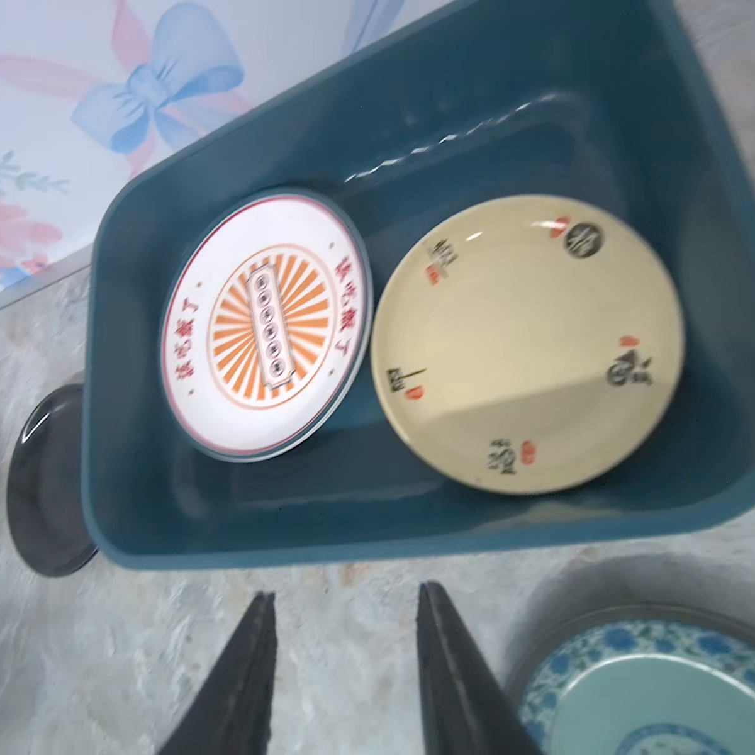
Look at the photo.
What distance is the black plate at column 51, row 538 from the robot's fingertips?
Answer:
From the end effector fingertips to the black plate at column 51, row 538 it is 0.38 m.
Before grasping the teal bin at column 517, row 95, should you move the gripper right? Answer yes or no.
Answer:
Yes.
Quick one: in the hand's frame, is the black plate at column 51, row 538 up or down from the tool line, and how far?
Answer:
The TCP, moving up or down in the end effector's frame to center on the black plate at column 51, row 538, needs to go 0.20 m down.
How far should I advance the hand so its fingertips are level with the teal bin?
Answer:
Looking down the gripper's axis, the fingertips are behind the teal bin by 0.23 m.
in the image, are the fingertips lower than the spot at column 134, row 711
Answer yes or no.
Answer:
No.
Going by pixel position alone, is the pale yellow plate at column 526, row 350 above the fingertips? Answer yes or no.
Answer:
Yes.
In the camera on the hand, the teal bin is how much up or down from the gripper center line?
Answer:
The gripper's vertical error to the teal bin, expressed in its own frame, is 0.12 m up.
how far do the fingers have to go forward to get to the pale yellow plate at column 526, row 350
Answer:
The approach depth from the fingertips to the pale yellow plate at column 526, row 350 is about 0.16 m.
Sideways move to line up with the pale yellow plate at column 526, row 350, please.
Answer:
The lateral move that lines the hand up with the pale yellow plate at column 526, row 350 is 0.10 m to the right.
